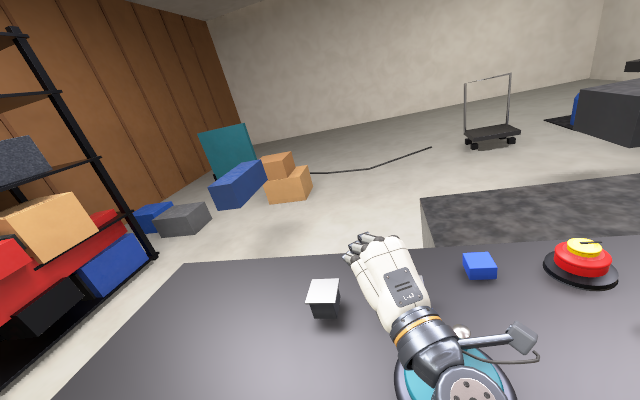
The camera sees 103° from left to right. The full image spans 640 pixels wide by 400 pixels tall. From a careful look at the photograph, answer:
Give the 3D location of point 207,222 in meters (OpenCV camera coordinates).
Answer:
(-1.544, 0.309, 3.528)

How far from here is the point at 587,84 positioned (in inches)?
219.21

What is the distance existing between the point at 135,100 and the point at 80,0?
4.954 feet

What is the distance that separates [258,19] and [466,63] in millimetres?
5462

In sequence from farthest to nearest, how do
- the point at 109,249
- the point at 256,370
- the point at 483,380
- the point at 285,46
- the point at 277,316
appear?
the point at 285,46
the point at 109,249
the point at 277,316
the point at 256,370
the point at 483,380

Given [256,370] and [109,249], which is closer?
[256,370]

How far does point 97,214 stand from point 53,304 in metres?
0.93

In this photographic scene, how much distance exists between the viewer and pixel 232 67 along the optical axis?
294.83 inches

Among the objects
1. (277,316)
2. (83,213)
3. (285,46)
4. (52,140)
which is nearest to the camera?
(277,316)

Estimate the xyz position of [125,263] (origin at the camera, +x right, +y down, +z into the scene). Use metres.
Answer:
(-1.973, 0.644, 2.608)

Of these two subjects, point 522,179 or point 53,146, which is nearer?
point 522,179

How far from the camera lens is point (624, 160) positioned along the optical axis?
256.1 centimetres

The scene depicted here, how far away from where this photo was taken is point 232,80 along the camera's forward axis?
765.8 centimetres

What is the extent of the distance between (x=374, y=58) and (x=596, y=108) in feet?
18.80

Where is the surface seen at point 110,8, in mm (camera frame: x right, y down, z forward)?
(-3636, -3323, 4461)

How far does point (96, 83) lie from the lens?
4094 millimetres

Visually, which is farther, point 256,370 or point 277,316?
point 277,316

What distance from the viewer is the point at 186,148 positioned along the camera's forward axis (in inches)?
227.23

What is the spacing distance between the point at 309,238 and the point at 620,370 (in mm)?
2268

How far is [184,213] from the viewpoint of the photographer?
327.2 centimetres

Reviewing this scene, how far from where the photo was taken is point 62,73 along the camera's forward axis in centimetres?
366.7

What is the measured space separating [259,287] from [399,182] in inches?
111.32

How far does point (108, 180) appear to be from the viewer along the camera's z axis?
2540 mm
